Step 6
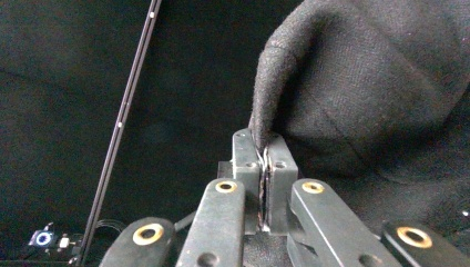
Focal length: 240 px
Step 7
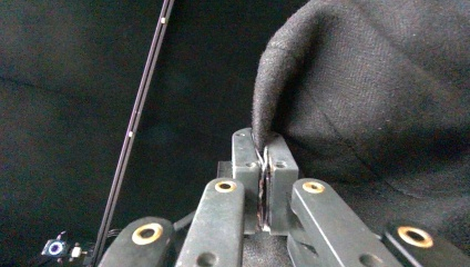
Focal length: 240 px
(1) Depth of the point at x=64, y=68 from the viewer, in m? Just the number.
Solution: 0.99
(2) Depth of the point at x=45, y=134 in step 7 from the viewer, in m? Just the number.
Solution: 1.04
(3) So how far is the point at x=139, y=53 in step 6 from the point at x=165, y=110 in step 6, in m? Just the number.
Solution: 0.29
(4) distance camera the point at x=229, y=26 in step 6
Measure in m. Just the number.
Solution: 1.21
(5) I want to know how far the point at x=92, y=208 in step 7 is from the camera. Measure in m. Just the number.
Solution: 1.17
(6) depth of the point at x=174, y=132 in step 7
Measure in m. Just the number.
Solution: 1.18
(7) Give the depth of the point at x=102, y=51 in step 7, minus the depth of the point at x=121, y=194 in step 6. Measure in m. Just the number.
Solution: -0.24
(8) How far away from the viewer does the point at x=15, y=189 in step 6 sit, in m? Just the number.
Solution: 1.09
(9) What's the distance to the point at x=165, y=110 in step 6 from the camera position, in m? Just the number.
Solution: 1.22
